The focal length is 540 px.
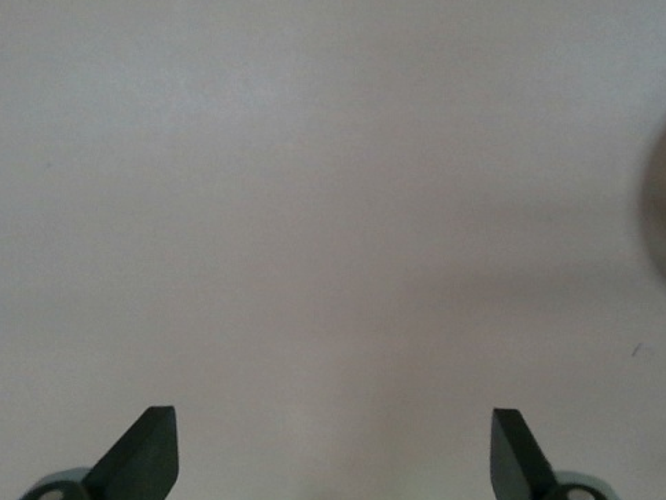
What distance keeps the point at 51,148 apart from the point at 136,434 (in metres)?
0.612

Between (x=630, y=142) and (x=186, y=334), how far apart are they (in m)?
0.585

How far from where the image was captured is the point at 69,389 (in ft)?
2.341

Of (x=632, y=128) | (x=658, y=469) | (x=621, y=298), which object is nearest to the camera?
(x=632, y=128)

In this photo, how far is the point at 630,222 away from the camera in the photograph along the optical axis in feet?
2.014

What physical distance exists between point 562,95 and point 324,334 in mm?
400

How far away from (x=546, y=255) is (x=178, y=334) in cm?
46.7

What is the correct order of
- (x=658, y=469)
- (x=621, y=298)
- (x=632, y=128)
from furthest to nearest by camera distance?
(x=658, y=469) → (x=621, y=298) → (x=632, y=128)

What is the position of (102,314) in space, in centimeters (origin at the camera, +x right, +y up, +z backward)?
(-28.8, -8.1, -68.9)

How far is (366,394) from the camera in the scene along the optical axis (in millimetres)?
684

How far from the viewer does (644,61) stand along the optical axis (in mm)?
576

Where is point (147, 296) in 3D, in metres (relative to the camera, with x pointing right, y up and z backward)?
(-0.229, -0.058, -0.679)

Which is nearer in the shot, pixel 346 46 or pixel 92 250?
pixel 346 46

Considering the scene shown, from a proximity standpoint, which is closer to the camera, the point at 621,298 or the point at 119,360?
the point at 621,298

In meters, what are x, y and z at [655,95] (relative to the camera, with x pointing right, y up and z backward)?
(0.371, 0.177, -0.583)

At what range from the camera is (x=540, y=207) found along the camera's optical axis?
2.029ft

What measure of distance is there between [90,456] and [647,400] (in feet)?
2.403

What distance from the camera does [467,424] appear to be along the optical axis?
68.2cm

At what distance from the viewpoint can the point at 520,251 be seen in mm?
631

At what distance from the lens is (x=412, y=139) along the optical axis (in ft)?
2.013

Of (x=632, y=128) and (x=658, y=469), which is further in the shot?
(x=658, y=469)

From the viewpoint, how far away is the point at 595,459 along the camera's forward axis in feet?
2.227

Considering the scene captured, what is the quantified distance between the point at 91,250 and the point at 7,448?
304 millimetres
